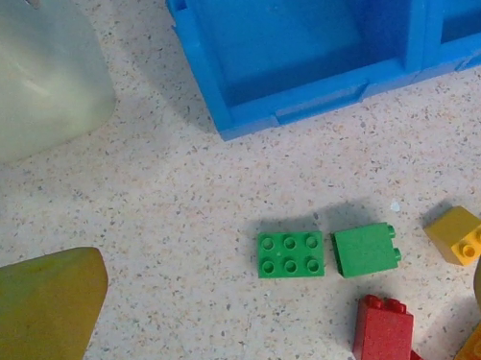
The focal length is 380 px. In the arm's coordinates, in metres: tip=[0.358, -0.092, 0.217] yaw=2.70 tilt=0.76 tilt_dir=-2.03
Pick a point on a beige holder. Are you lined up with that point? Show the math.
Beige holder: at (34, 65)
Spot straight below the gripper: (286, 251)
Gap right in the image ≈ -0.148 m
Gap up in the image ≈ 0.104 m
Image right, in the arm's axes = (cos(yaw), sin(yaw)) = (cos(2.70), sin(2.70)) = (-0.904, 0.427)
Image up, in the arm's axes = (-sin(yaw), cos(yaw)) = (-0.427, -0.904)
Move = gap right × image right + gap up × image up = -0.148 × (-0.904, 0.427) + 0.104 × (-0.427, -0.904) = (0.089, -0.157) m
New position = tip + move = (0.358, -0.092) + (0.089, -0.157) = (0.447, -0.249) m
Length of the move = √(0.089² + (-0.157)²) = 0.180 m
Lined up (within 0.02 m)? 0.180 ≥ 0.02, so no
